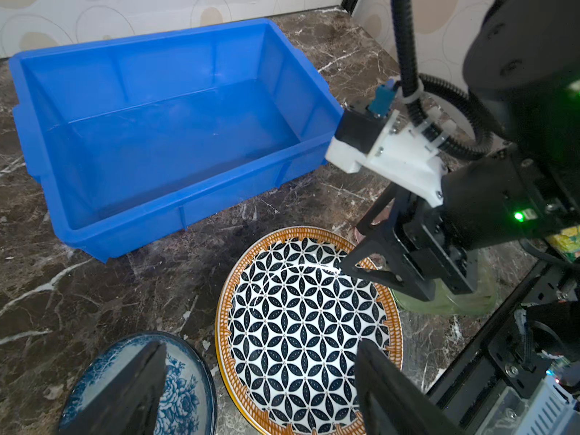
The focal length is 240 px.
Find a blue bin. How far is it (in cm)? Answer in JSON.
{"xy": [164, 125], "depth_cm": 39.0}
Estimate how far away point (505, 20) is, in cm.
11.2
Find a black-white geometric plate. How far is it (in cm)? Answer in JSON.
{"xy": [296, 313], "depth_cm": 29.0}
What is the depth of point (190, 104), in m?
0.42
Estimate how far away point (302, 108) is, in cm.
39.9
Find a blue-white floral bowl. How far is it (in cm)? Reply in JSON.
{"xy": [187, 410], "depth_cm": 19.8}
